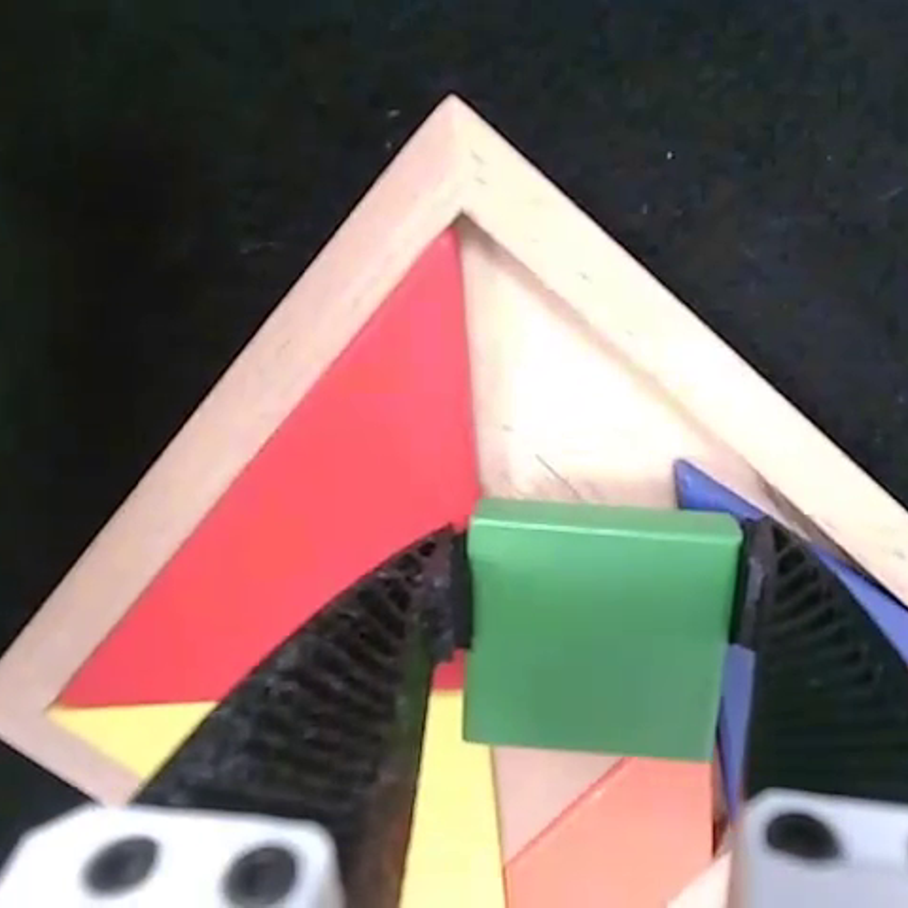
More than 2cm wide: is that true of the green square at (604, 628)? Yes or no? Yes.
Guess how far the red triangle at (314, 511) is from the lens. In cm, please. 12.5
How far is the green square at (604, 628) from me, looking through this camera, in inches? 4.7
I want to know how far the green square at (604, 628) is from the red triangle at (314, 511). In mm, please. 45
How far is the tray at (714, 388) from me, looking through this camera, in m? 0.124
